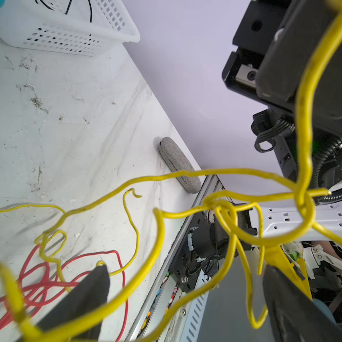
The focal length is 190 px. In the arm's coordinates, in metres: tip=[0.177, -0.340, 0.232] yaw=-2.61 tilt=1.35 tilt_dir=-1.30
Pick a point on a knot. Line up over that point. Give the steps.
Knot: at (304, 201)
Where the gripper would land: (24, 326)
Offset right in the image ~ -0.001 m
Offset up in the image ~ 0.014 m
Image right, in the arm's axes = (cos(yaw), sin(yaw)) = (cos(-2.61), sin(-2.61)) = (-0.862, -0.507)
Image up, in the arm's axes = (-sin(yaw), cos(yaw)) = (0.507, -0.862)
Move = offset right * image right + offset up * image up = -0.001 * (-0.862, -0.507) + 0.014 * (0.507, -0.862) = (0.008, -0.012) m
Goal = tip + move = (0.177, -0.340) + (0.008, -0.012) = (0.185, -0.352) m
Length of the move = sqrt(0.008**2 + (-0.012)**2) = 0.014 m
Lined up before moving (within 0.02 m)? 0.014 < 0.02, so yes
